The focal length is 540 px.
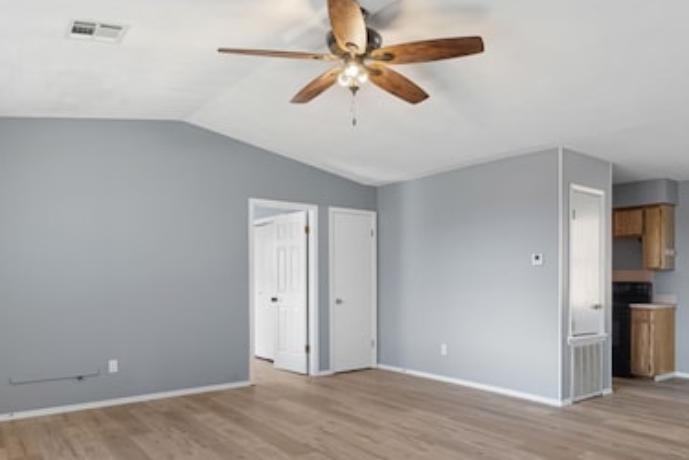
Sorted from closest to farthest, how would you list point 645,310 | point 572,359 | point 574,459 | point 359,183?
point 574,459 → point 572,359 → point 645,310 → point 359,183

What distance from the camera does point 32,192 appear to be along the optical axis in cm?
534

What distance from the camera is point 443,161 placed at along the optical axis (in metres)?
6.02

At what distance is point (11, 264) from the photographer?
521cm

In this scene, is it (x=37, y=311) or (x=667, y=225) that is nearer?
(x=37, y=311)

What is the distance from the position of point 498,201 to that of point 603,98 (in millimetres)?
1887

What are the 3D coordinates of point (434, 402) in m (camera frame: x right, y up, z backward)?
(0.90, -1.70, -5.15)

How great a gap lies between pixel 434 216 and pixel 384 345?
1.93 meters

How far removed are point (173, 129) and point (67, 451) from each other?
328 cm

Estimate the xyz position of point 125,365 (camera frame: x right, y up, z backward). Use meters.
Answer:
(-2.13, -1.36, -5.57)

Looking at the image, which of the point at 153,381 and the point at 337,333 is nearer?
the point at 153,381

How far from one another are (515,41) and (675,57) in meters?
1.00

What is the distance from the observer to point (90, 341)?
5436mm

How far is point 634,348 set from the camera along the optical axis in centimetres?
620

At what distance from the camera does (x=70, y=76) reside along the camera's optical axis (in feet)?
14.5

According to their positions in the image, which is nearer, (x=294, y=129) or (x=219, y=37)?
(x=219, y=37)

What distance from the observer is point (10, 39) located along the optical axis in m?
3.72

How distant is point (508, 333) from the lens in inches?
215

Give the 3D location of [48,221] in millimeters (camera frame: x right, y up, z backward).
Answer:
(-2681, 49, -5372)

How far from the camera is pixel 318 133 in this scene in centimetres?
573

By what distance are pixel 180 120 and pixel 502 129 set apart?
3314mm

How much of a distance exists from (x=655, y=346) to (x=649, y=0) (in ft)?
15.2

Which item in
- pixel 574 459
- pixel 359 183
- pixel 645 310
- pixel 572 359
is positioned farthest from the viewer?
pixel 359 183
